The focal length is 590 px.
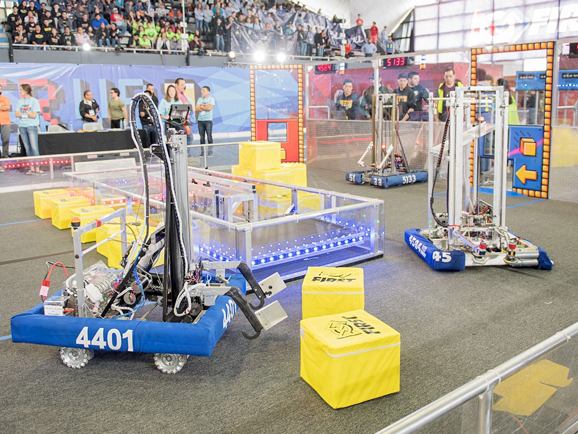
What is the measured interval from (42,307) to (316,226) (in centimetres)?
281

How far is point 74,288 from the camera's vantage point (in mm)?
4098

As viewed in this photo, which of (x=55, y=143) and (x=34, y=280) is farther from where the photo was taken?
(x=55, y=143)

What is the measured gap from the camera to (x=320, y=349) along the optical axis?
334 centimetres

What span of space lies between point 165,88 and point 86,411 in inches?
575

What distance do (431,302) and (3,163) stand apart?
28.2ft

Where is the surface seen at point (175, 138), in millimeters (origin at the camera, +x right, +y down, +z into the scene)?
(-764, -526, 3953)

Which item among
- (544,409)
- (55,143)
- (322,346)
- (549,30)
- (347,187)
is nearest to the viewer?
(544,409)

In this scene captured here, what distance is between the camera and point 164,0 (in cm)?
1994

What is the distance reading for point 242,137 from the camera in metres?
18.9

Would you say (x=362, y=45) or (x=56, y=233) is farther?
(x=362, y=45)

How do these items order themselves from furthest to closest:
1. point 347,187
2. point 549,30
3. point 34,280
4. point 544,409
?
1. point 549,30
2. point 347,187
3. point 34,280
4. point 544,409

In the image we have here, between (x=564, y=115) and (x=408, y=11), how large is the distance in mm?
18955

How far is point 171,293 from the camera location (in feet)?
13.6

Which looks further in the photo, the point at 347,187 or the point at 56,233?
the point at 347,187

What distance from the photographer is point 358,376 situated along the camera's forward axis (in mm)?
3291

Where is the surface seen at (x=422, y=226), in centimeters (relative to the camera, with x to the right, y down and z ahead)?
(173, 12, 761)

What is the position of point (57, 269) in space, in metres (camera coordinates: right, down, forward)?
(-2.41, 0.55, 6.12)

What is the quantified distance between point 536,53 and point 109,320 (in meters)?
12.6

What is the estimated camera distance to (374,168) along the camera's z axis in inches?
428

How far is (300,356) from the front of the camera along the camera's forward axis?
3.73m

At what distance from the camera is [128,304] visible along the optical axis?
4.23 m

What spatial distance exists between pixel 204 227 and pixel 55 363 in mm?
2052
